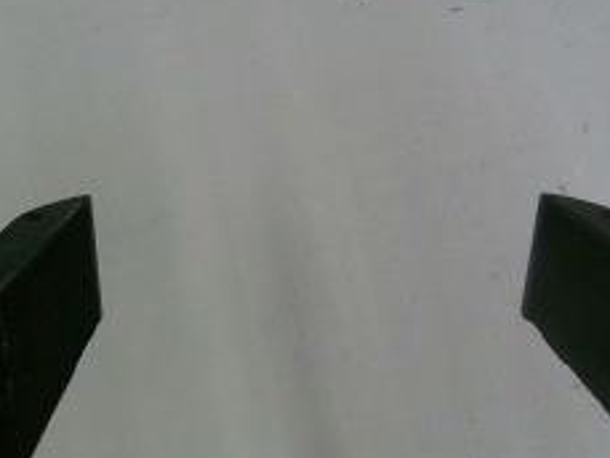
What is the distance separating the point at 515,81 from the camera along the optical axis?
9.12 inches

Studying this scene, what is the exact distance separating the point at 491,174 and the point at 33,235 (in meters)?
0.181

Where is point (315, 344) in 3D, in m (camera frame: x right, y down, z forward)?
(0.003, 0.041, 0.210)

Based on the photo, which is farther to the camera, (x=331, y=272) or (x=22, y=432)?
(x=331, y=272)

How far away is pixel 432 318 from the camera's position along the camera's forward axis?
0.214 meters

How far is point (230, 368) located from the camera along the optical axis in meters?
0.207

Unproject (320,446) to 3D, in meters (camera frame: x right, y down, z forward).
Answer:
(0.005, 0.074, 0.204)

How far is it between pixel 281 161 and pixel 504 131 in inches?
3.43

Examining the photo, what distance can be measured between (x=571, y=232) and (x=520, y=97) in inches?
6.09

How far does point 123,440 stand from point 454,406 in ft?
0.379

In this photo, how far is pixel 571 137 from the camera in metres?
0.229

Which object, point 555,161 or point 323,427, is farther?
point 555,161

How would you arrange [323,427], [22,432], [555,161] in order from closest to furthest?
[22,432]
[323,427]
[555,161]

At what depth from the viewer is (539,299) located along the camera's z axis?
0.331ft

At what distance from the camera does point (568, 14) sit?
0.781ft

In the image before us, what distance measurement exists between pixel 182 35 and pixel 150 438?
0.503 ft

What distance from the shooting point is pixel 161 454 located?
0.659ft

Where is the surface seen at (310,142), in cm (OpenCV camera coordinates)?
(0.2, -3.4, 22.3)

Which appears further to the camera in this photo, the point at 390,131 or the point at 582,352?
the point at 390,131

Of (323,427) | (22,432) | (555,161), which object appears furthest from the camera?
(555,161)

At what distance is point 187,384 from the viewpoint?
0.205 metres

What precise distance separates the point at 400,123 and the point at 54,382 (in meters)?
0.173

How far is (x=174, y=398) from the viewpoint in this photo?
0.204 m
